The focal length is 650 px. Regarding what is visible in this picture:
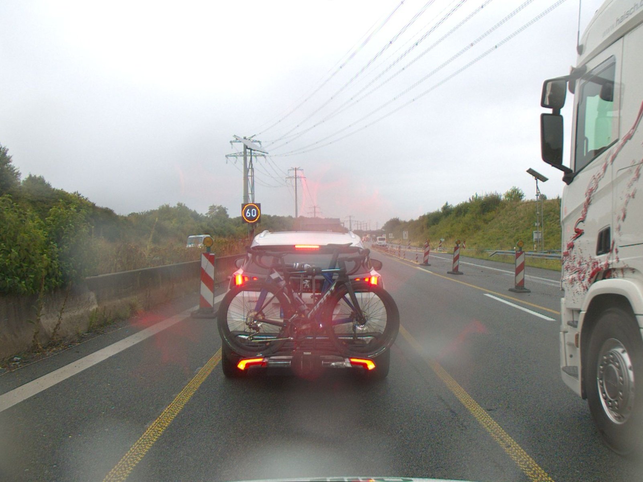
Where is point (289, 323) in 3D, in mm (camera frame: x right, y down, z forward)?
(-304, 765, 6284)

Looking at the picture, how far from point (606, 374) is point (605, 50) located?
8.15ft

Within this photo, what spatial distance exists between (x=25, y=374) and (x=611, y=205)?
6.17 metres

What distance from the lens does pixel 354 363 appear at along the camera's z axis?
5.74 metres

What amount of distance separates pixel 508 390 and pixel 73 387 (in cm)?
444

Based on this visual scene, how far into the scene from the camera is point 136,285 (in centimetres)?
1312

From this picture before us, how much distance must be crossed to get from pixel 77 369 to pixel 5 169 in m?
65.8

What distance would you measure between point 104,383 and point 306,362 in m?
2.42

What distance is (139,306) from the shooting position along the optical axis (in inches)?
496

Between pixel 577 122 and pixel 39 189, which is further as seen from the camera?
pixel 39 189

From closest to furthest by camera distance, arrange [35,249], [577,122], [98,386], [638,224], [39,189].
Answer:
[638,224]
[577,122]
[98,386]
[35,249]
[39,189]

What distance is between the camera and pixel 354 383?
573 centimetres

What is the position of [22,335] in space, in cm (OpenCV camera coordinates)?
(-384, 115, 839)

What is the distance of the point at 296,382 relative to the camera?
224 inches

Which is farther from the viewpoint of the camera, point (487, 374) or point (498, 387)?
point (487, 374)

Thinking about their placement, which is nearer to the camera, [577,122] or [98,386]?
[577,122]

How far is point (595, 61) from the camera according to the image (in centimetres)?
496

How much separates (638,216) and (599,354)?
128cm

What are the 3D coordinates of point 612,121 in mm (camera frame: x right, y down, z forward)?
(2303, -902, 5106)

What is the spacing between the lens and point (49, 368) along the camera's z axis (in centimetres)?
754

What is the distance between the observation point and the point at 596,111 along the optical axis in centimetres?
514

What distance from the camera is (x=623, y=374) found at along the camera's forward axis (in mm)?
4704

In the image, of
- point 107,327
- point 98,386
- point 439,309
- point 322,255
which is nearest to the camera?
point 322,255
